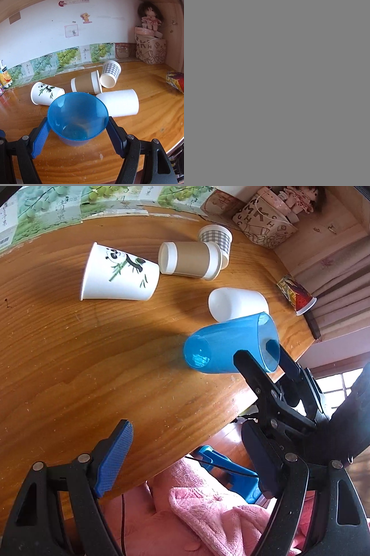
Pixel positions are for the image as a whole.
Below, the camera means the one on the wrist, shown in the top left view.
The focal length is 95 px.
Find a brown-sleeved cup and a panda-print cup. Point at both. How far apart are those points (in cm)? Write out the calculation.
Brown-sleeved cup: at (86, 83), depth ~ 25.8 cm
Panda-print cup: at (46, 93), depth ~ 24.2 cm
Gap across the image ~ 11.1 cm
Depth gap = 25.8 - 24.2 = 1.6 cm
Distance = sqrt(gap across the image**2 + depth gap**2) = sqrt(11.1**2 + 1.6**2) = 11.2 cm
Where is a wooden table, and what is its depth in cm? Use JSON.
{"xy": [153, 122], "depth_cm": 16.4}
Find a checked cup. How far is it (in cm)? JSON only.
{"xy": [110, 74], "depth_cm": 27.3}
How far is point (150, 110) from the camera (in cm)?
19.4
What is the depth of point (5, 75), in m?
0.44
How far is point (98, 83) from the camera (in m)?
0.24
